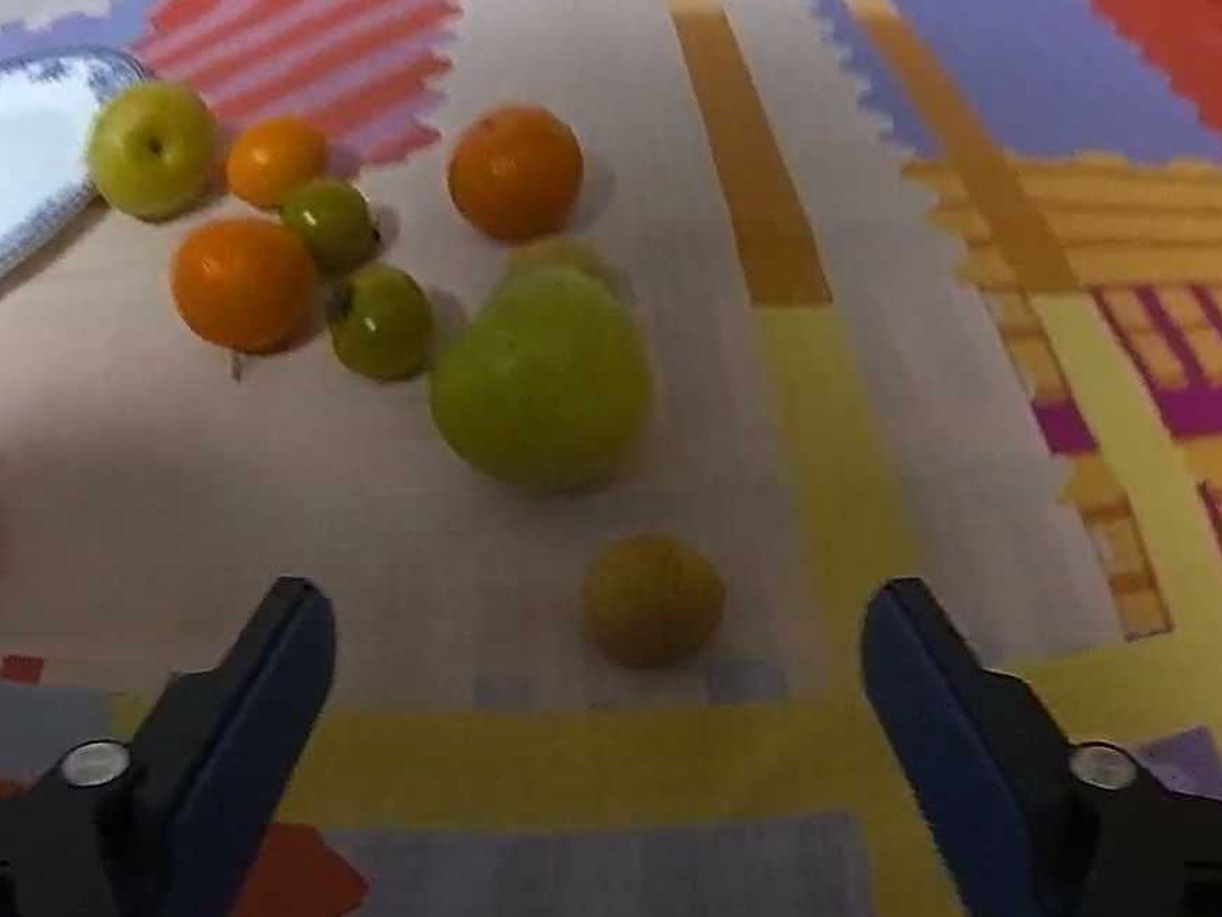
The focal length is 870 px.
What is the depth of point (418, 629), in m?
0.18
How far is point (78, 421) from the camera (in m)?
0.22
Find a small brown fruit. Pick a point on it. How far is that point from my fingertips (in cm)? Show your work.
Where the fingertips would meet: at (605, 590), depth ≈ 12.9 cm
Small brown fruit: at (651, 598), depth ≈ 16.2 cm
Ahead = object depth - fingertip depth = 16.2 - 12.9 = 3.3 cm
Right of the fingertips ≈ 0.9 cm
Down from the fingertips ≈ 1.1 cm
Total distance = √(ahead² + right² + down²) = √(3.3² + 0.9² + 1.1²) = 3.6 cm
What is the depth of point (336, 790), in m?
0.15
